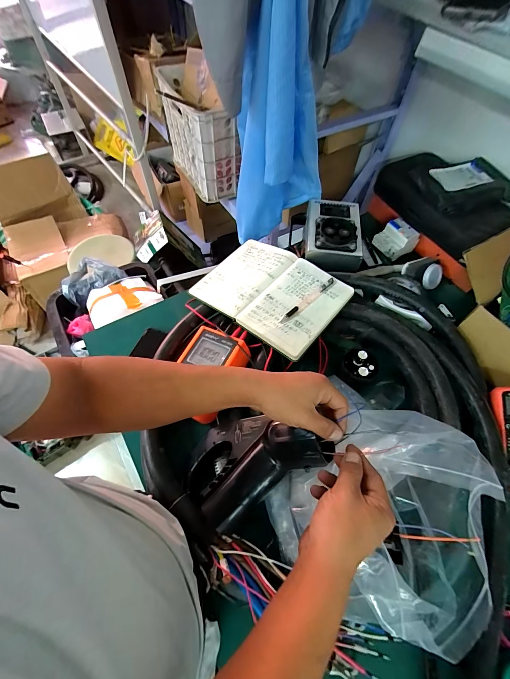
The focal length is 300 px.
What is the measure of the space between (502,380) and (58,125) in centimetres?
290.7

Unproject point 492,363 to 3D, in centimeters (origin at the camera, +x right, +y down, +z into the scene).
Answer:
(47.1, 4.9, 59.3)

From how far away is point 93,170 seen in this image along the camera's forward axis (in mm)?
2236

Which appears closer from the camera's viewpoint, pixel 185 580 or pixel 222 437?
pixel 185 580

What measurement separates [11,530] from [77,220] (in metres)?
1.959

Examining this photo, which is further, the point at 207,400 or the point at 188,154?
the point at 188,154

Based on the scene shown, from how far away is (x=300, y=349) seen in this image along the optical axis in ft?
1.750

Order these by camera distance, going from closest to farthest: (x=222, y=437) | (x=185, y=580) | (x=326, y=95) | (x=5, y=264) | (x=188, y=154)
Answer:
(x=185, y=580) < (x=222, y=437) < (x=326, y=95) < (x=188, y=154) < (x=5, y=264)

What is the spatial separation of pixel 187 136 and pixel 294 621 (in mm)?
1136

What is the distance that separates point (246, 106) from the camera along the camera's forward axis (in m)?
0.591

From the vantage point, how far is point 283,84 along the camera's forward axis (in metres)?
0.495

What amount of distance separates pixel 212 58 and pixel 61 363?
1.703 ft

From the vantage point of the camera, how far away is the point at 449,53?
0.478m

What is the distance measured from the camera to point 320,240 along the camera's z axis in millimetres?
638

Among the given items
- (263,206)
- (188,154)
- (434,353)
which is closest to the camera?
(434,353)

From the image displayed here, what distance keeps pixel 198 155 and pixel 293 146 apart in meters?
0.465

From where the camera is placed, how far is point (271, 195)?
69.2 cm

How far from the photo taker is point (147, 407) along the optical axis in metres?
0.330

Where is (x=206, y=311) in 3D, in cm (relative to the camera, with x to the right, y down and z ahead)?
(-10.1, -5.8, 62.8)

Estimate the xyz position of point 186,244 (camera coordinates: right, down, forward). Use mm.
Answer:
(-309, -424, 1350)

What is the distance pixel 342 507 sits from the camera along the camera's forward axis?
0.287 metres

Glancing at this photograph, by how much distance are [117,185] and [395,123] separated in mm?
2049
